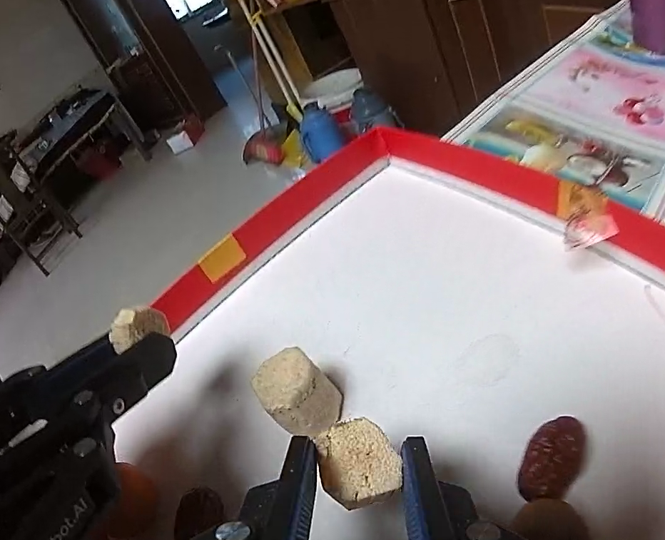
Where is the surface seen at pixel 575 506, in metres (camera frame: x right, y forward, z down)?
(0.075, 0.105, 0.070)

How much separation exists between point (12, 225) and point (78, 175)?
1.110 metres

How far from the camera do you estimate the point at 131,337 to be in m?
0.145

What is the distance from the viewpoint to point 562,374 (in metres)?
0.138

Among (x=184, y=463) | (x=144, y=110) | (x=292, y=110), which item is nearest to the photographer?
(x=184, y=463)

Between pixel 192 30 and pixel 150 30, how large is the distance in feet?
3.525

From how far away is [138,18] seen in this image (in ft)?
8.830

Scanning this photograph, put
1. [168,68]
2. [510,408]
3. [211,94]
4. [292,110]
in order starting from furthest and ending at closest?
[211,94]
[168,68]
[292,110]
[510,408]

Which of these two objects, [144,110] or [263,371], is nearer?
[263,371]

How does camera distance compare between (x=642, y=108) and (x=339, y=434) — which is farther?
(x=642, y=108)

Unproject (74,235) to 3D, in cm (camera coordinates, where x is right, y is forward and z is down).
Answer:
(-188.4, 282.7, -31.2)

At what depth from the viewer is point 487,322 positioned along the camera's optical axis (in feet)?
0.544

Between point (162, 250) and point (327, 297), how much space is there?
1960mm

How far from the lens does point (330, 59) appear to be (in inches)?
74.88

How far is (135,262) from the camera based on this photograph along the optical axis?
203.6 centimetres

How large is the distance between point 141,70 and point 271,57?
2130 millimetres

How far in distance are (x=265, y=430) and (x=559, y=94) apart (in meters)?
0.303

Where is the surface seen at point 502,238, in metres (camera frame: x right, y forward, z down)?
(0.079, 0.194, -0.016)

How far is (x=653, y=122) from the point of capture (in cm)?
23.3

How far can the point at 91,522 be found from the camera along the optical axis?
0.255 feet

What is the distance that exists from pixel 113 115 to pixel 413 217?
3619mm

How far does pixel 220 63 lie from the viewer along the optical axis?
3.896 meters
